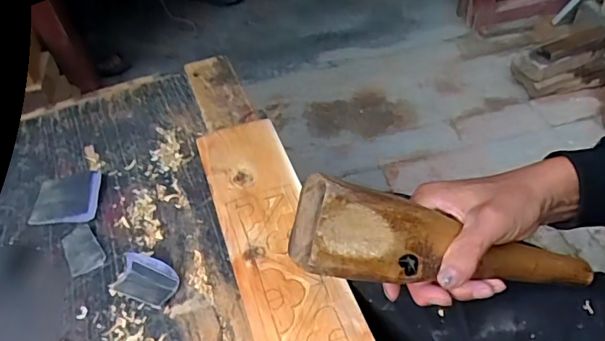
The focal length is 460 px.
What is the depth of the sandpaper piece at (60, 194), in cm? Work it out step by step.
Edges: (28, 223), (100, 172)
Actual size ≈ 10.9 cm
Apparent size = √((100 - 28)² + (223 - 172)²) = 88 px
Distance from the camera = focal length × actual size / apparent size = 460 × 10.9 / 88 = 57.0 cm
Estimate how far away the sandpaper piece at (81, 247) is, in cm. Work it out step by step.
Edges: (77, 225), (97, 268)
Actual size ≈ 5.2 cm
Apparent size = √((97 - 77)² + (268 - 225)²) = 47 px
Distance from the camera = focal length × actual size / apparent size = 460 × 5.2 / 47 = 50.9 cm
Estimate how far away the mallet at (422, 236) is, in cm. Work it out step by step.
Edges: (298, 198), (588, 285)
Actual size ≈ 23.8 cm
Apparent size = √((588 - 298)² + (285 - 198)²) = 303 px
Distance from the camera = focal length × actual size / apparent size = 460 × 23.8 / 303 = 36.1 cm
